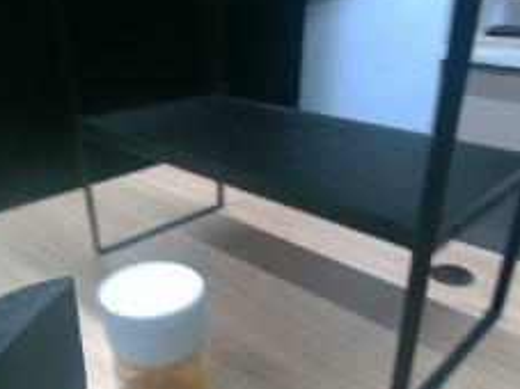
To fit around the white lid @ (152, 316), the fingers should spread 59 mm.
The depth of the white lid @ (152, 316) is 291 mm.
